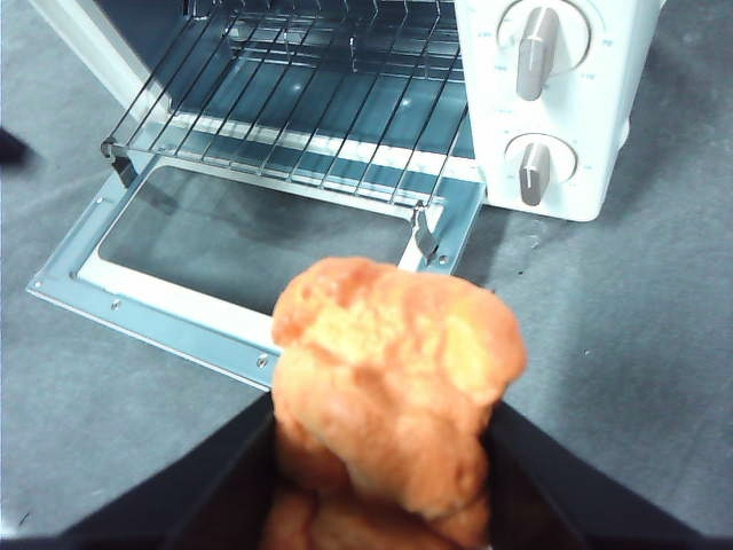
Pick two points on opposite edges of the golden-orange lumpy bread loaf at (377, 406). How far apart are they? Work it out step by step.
True size ~ 4.3 cm
Edge pixels: (273, 401), (490, 413)
Size in pixels = sqrt((490 - 273)**2 + (413 - 401)**2) = 217 px
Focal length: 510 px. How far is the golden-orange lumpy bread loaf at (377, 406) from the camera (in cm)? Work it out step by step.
Depth = focal length * true size / size in pixels = 510 * 4.3 / 217 = 10.1 cm
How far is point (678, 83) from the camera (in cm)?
36.7
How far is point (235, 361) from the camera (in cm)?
32.5
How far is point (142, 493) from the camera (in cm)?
7.7
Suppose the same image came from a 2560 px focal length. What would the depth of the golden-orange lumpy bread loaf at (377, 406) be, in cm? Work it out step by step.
Depth = focal length * true size / size in pixels = 2560 * 4.3 / 217 = 50.7 cm
